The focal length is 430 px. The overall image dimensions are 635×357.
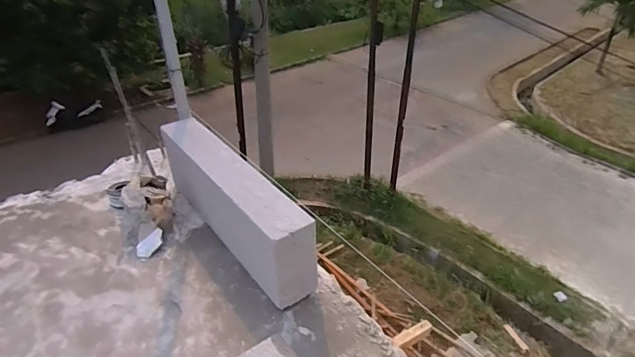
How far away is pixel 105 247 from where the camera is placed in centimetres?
105.7

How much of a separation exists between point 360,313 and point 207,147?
1.713ft

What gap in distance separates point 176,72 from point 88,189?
440 millimetres

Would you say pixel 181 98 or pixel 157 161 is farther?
pixel 157 161

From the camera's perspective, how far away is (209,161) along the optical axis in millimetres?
983

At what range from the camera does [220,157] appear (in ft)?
3.263

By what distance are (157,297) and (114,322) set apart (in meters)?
0.093

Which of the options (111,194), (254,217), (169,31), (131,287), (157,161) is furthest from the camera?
(157,161)

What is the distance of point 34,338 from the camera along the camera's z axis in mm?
853

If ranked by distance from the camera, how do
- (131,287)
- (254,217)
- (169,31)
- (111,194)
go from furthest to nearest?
(111,194), (169,31), (131,287), (254,217)

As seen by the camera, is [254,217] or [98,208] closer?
[254,217]

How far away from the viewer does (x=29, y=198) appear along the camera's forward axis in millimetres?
1219

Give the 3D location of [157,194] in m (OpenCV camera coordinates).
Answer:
(-0.398, 0.040, 1.057)

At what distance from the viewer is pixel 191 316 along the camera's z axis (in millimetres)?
891

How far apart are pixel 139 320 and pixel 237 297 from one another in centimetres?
20.3

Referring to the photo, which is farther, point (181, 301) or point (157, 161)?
point (157, 161)

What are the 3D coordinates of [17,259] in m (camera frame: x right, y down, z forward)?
(-0.719, 0.195, 1.020)

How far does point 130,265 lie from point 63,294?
5.83 inches

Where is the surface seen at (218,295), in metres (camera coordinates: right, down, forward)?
(-0.217, 0.257, 0.938)

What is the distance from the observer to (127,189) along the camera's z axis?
3.429ft

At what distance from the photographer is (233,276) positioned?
3.243 feet

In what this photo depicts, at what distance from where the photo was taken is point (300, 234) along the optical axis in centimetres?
81.6

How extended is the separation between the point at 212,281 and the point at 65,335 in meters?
0.301
